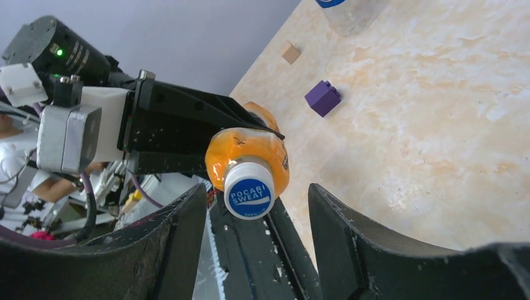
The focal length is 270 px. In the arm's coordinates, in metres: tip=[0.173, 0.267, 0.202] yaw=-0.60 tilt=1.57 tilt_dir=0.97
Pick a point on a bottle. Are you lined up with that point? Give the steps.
Bottle: at (247, 160)
Going straight down, the gripper lands at: (264, 192)
Error right in the image ≈ -0.012 m
Error up in the image ≈ 0.027 m
Image right, in the arm's axes = (cos(yaw), sin(yaw)) = (cos(-0.60), sin(-0.60)) = (0.825, -0.565)
Image up, in the arm's axes = (-sin(yaw), cos(yaw)) = (0.565, 0.825)
Move = error right * image right + error up * image up = -0.012 * (0.825, -0.565) + 0.027 * (0.565, 0.825) = (0.005, 0.029) m
Goal = tip + move = (0.173, 0.267) + (0.005, 0.029) = (0.178, 0.296) m
Length of the move = sqrt(0.005^2 + 0.029^2) = 0.029 m
Lined up (within 0.02 m)? 0.029 >= 0.02, so no
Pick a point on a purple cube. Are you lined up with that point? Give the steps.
Purple cube: at (322, 97)
Going straight down, the gripper lands at: (264, 192)
Error right in the image ≈ -0.024 m, after correcting for the viewing angle (in raw pixels, the point is right of the landing spot)
Error up in the image ≈ 0.237 m
Image right, in the arm's axes = (cos(yaw), sin(yaw)) = (cos(-0.60), sin(-0.60)) = (0.825, -0.565)
Image up, in the arm's axes = (-sin(yaw), cos(yaw)) = (0.565, 0.825)
Move = error right * image right + error up * image up = -0.024 * (0.825, -0.565) + 0.237 * (0.565, 0.825) = (0.114, 0.209) m
Goal = tip + move = (0.173, 0.267) + (0.114, 0.209) = (0.287, 0.476) m
Length of the move = sqrt(0.114^2 + 0.209^2) = 0.238 m
Lined up (within 0.02 m)? 0.238 >= 0.02, so no
